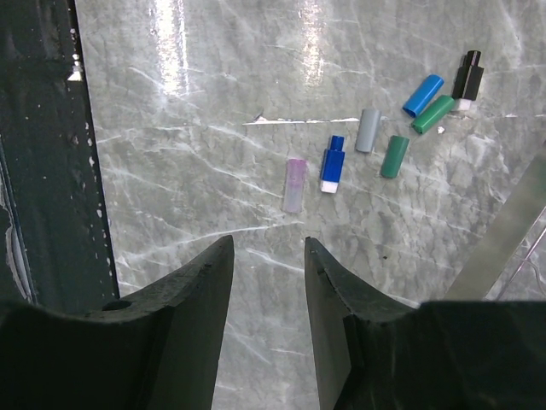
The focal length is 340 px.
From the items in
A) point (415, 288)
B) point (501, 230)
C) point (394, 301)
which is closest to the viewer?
point (394, 301)

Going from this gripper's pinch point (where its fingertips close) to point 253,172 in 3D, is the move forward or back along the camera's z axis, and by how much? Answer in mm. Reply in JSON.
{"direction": "forward", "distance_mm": 102}

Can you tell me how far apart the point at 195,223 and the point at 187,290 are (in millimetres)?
174

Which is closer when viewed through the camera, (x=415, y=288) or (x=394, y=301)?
(x=394, y=301)

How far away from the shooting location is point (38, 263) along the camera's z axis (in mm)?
253

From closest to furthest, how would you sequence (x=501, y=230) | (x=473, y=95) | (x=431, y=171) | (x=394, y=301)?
(x=394, y=301) < (x=501, y=230) < (x=473, y=95) < (x=431, y=171)

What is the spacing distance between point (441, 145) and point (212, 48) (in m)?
0.183

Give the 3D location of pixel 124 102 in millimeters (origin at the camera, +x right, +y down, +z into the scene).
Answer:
(-108, -70, 233)

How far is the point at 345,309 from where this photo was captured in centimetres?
7.1

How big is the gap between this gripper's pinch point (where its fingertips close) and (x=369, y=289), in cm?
6.8

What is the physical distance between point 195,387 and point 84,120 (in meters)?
0.213

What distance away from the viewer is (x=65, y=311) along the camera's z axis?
0.866ft

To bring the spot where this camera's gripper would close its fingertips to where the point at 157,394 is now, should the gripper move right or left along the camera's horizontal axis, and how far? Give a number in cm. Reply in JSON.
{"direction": "left", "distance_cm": 2.0}

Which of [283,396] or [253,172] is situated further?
[283,396]

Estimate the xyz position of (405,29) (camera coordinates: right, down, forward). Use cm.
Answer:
(8.9, -12.2, 23.4)

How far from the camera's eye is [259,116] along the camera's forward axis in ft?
0.792

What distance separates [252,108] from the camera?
0.787ft

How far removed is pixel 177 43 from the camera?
0.742ft

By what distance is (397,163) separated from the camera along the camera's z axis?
9.73 inches

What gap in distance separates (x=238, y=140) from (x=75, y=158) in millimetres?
117

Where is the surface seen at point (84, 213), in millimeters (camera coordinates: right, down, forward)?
(-145, 7, 247)

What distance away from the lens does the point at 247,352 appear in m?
0.287

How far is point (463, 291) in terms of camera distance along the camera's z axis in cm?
22.5

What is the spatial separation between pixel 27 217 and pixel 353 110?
252 mm

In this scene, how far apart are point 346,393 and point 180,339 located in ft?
0.124

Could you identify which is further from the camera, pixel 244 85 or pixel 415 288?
pixel 415 288

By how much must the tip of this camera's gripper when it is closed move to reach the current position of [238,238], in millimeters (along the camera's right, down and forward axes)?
(-27, 9, 113)
